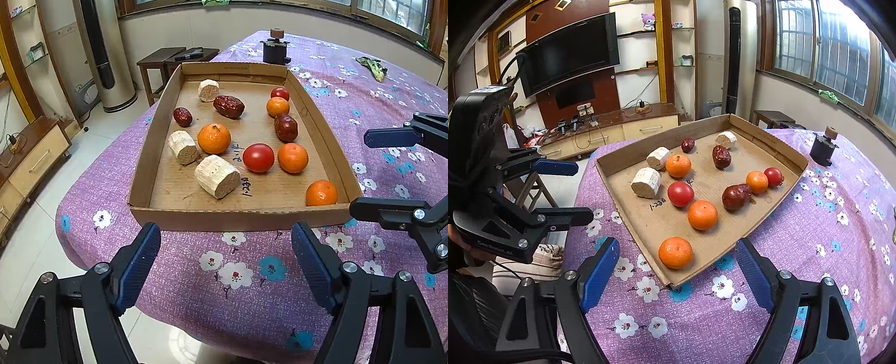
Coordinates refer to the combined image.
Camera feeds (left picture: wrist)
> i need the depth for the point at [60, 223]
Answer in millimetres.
197 millimetres
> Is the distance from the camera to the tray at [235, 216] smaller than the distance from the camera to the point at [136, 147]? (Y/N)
Y
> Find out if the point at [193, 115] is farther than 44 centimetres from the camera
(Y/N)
N
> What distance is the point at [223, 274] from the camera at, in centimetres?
15.8 centimetres
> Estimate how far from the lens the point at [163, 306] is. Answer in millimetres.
149 millimetres
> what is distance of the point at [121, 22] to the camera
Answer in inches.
54.6 inches
